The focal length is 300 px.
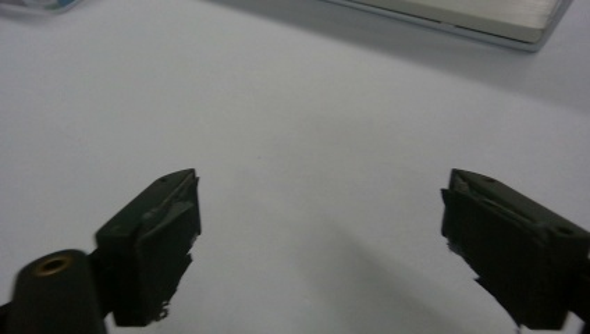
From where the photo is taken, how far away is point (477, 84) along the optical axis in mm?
187

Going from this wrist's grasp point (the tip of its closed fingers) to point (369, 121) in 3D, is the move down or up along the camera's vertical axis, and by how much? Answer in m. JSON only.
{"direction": "up", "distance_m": 0.036}

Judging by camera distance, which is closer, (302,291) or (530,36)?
(302,291)

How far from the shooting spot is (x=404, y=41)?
0.220 metres

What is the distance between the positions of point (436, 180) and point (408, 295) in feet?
0.199

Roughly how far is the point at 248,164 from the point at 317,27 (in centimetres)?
13.9

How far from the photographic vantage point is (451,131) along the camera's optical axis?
0.557 feet

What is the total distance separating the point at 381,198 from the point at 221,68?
0.154 m

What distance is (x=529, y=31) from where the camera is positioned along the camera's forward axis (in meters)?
0.190

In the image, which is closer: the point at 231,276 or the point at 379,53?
the point at 231,276

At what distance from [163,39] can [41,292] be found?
25.4 cm

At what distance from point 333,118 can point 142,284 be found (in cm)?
14.6

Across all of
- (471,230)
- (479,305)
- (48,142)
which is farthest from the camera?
(48,142)

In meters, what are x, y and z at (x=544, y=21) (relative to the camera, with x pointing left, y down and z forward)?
(-0.159, -0.093, 0.190)

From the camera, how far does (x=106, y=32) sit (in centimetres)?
27.6

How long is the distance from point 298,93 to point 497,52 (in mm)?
136

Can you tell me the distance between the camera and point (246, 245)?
0.483 feet

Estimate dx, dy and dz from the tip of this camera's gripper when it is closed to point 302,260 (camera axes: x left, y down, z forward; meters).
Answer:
(0.005, 0.035, 0.028)

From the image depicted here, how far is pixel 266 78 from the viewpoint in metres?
0.216

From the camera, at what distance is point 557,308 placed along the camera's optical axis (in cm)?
6.3

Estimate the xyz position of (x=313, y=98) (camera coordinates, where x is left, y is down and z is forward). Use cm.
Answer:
(-1.3, -4.6, 19.9)

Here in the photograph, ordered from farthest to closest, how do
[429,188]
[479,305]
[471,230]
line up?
1. [429,188]
2. [479,305]
3. [471,230]

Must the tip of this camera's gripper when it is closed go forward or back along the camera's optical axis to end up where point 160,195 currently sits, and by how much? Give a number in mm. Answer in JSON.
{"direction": "back", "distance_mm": 34}

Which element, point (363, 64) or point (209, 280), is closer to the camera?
point (209, 280)

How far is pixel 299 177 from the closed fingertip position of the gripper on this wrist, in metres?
0.054

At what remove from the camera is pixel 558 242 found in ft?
0.197

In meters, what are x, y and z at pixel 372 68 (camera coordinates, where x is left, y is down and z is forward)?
(-0.054, -0.068, 0.207)
